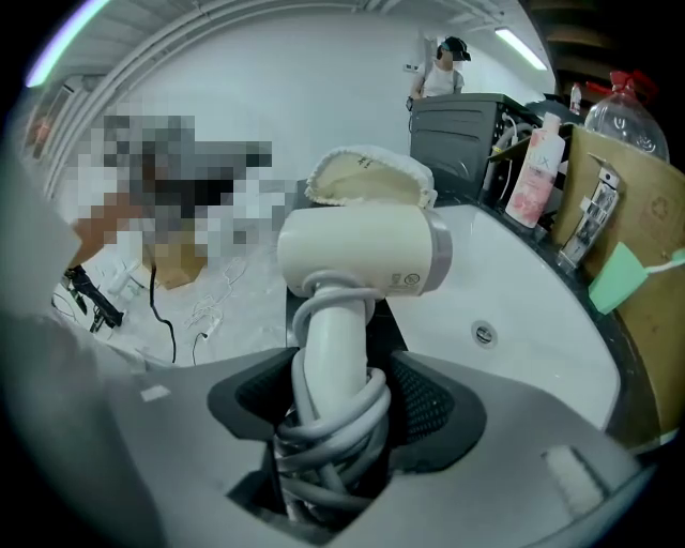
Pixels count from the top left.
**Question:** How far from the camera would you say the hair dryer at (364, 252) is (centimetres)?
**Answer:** Estimated at 10.4 cm.

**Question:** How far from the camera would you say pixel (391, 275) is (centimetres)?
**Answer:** Estimated at 10.6 cm.

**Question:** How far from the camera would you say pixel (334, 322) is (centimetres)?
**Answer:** Estimated at 9.3 cm.

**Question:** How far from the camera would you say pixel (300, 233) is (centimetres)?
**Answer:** Estimated at 10.9 cm.

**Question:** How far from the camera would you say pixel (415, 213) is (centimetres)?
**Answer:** Estimated at 11.0 cm.

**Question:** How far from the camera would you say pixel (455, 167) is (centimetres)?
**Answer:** Estimated at 51.0 cm.

